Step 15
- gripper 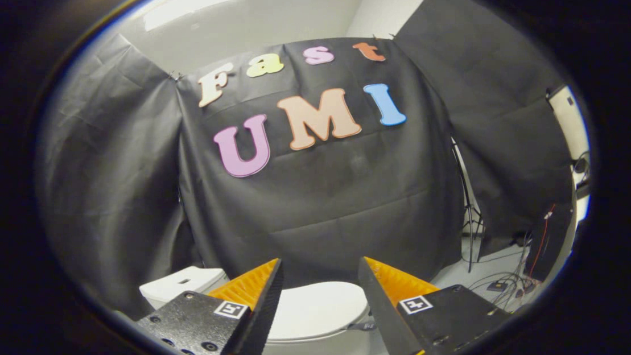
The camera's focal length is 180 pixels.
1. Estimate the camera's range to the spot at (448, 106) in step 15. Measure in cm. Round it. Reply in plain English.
Somewhere near 72 cm.
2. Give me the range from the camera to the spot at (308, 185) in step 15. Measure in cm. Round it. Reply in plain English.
It's about 74 cm away.
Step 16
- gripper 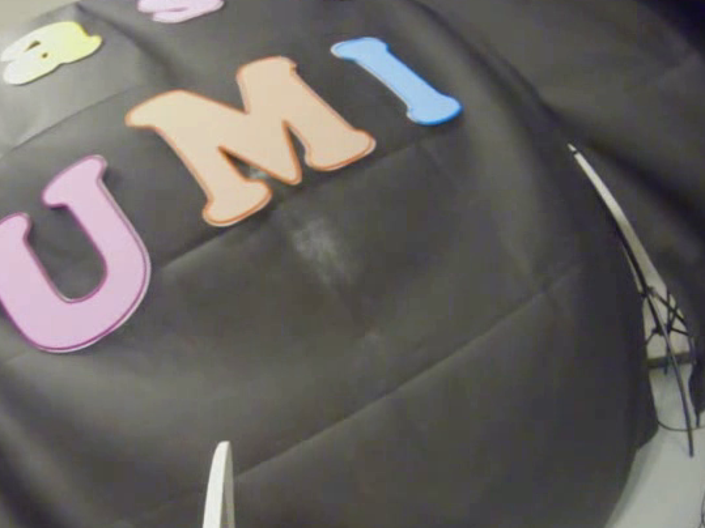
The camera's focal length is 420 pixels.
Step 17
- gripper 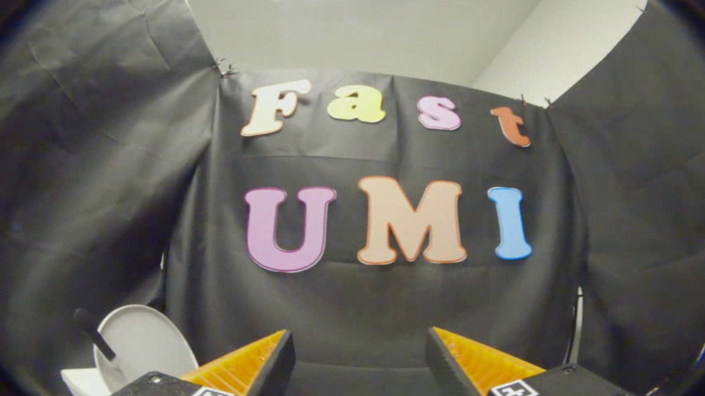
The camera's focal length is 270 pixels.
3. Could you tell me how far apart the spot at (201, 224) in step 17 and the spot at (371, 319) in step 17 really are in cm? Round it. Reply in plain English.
Approximately 61 cm.
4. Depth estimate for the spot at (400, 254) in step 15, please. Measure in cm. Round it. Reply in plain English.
67 cm from the camera.
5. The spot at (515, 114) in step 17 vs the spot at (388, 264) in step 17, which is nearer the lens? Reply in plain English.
The spot at (388, 264) in step 17 is closer.
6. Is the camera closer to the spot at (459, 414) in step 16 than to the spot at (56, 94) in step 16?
Yes
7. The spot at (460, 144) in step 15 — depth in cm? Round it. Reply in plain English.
About 73 cm.
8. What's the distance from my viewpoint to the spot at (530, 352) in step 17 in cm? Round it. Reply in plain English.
Roughly 55 cm.
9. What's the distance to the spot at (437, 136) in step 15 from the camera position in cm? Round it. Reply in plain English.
76 cm.
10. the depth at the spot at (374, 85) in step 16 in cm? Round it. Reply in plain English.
72 cm or so.
